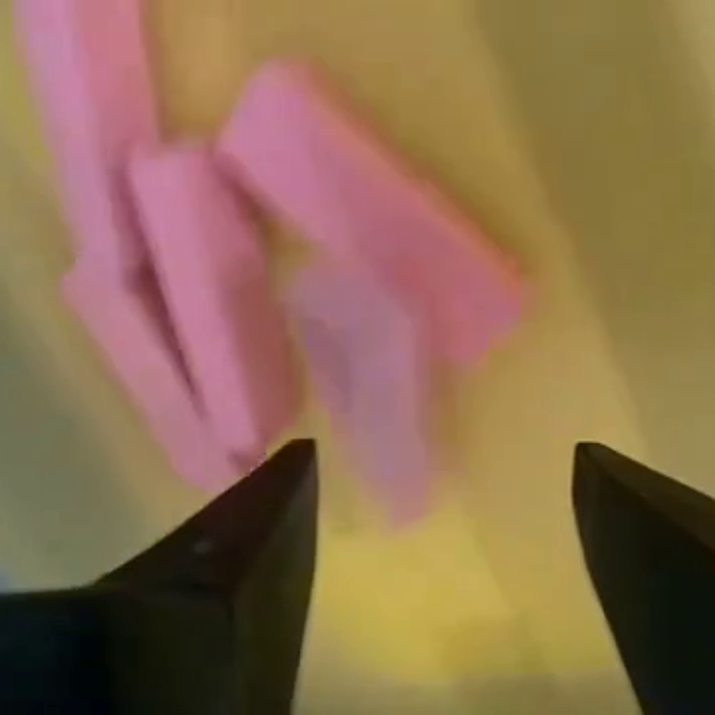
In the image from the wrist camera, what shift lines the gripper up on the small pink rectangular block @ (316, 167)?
Shift 30 mm to the left and 45 mm up.
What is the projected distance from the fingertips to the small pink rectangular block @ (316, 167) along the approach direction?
Around 45 mm to go.
